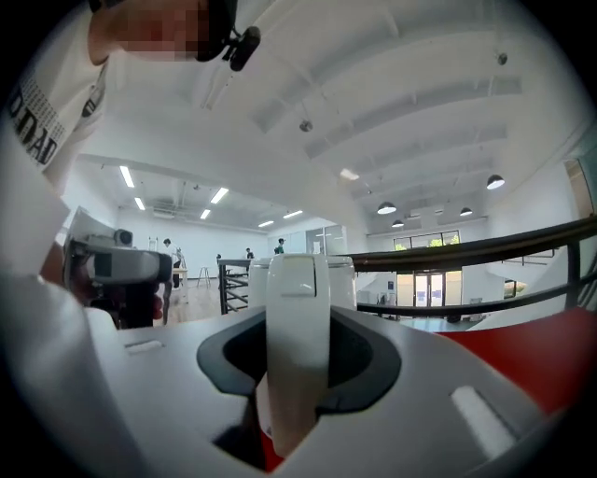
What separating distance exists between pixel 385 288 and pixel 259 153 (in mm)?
8404

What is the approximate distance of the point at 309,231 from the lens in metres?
6.502

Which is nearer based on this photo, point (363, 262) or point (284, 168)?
point (363, 262)

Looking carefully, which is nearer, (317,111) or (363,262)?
(363,262)

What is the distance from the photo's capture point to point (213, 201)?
13.512 ft

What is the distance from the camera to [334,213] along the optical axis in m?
4.620

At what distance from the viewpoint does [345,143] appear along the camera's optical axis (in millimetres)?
3228

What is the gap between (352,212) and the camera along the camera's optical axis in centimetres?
568.8

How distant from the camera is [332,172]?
176.85 inches

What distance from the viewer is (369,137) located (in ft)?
9.665

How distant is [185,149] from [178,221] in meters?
5.851

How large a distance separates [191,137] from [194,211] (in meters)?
5.466

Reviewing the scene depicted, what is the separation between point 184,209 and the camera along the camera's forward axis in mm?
5456

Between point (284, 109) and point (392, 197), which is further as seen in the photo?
point (392, 197)

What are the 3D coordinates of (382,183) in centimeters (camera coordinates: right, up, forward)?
(315.3, 209.8, 484.7)

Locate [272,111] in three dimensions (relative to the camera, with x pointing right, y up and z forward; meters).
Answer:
(-0.586, 2.492, 2.198)

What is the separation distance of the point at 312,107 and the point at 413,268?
10.779ft

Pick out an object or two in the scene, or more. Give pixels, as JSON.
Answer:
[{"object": "white kettle handle", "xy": [296, 373]}]
